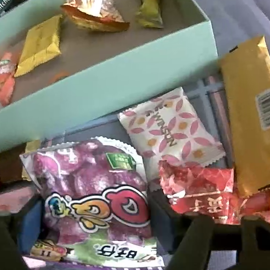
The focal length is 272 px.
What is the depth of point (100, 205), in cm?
12.4
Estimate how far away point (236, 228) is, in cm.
7.8
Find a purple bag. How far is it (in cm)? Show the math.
Location: (92, 186)
Edge pixels: (83, 141), (98, 266)
Size in pixels = √((98 − 83)² + (266 − 141)²) = 126 px
True size ≈ 6.2 cm
Depth = focal length × true size / size in pixels = 272 × 6.2 / 126 = 13.4 cm
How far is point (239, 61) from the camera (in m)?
0.194
